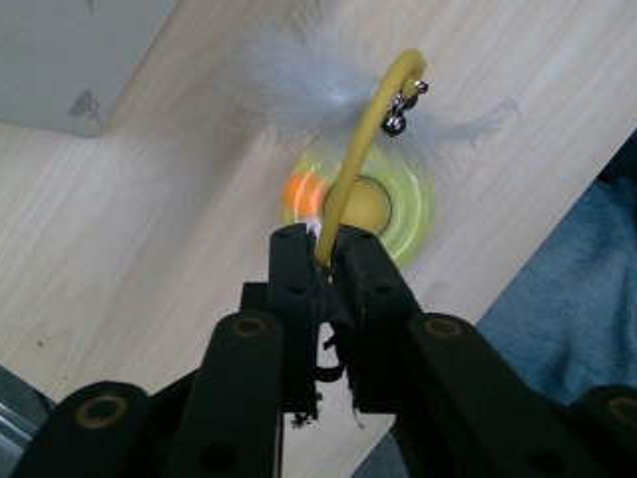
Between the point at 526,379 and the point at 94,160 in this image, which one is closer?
the point at 94,160

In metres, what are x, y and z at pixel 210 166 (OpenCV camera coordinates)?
(-0.075, -0.050, 0.292)

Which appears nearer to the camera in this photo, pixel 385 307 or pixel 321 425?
pixel 385 307

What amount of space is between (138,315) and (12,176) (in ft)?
0.440

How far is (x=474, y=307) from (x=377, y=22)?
20.2 cm

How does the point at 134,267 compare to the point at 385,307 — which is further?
the point at 134,267

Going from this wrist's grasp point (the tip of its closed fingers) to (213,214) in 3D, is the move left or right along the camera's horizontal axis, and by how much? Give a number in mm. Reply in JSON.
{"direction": "left", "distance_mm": 73}

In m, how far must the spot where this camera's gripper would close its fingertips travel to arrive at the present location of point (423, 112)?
0.208

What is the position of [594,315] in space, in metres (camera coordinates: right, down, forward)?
(0.201, 0.056, 0.333)

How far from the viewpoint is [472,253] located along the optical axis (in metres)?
0.305

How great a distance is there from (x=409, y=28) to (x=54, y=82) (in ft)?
0.695

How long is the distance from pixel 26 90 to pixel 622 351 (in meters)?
0.415

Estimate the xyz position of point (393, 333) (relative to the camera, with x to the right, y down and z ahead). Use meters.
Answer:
(0.014, 0.018, 0.083)

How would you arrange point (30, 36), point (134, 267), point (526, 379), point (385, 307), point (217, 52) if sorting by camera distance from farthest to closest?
point (526, 379)
point (134, 267)
point (217, 52)
point (30, 36)
point (385, 307)

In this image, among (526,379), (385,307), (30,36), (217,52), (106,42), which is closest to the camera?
(385,307)

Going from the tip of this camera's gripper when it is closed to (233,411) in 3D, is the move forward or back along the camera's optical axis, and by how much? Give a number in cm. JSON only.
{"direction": "back", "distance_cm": 6.0}

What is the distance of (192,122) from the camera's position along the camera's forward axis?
11.31 inches

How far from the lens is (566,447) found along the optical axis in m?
0.051

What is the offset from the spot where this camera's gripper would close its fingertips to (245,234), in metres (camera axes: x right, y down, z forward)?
(-0.051, -0.011, 0.186)

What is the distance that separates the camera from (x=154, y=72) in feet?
0.924

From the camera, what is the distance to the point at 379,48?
0.282m

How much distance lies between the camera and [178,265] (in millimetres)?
302

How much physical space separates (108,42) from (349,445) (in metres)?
0.310

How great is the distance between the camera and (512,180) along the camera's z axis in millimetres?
297

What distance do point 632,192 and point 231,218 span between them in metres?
0.344

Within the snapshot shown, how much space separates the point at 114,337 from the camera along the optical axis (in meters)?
0.310

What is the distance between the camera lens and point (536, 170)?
29.7cm
